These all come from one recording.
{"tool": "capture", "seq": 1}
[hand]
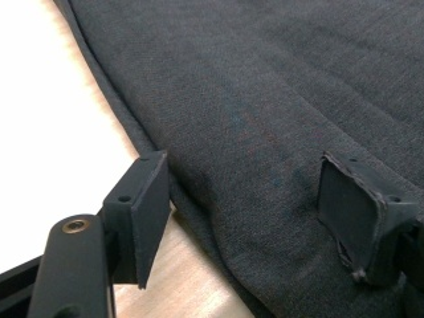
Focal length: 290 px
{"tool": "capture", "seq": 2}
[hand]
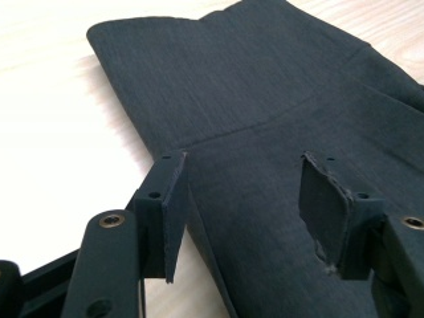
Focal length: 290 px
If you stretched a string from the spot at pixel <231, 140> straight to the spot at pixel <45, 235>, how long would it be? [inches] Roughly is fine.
About 5 in.
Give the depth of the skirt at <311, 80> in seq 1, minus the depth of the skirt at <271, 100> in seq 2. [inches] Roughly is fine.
-3 in.
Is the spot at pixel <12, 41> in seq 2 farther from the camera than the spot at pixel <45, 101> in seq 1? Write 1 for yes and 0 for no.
1
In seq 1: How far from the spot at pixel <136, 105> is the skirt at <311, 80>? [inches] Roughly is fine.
About 4 in.
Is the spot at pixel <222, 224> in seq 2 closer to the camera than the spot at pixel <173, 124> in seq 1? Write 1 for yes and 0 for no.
0
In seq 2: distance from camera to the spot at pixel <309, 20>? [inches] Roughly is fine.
About 11 in.
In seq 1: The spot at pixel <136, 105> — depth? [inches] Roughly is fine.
About 5 in.
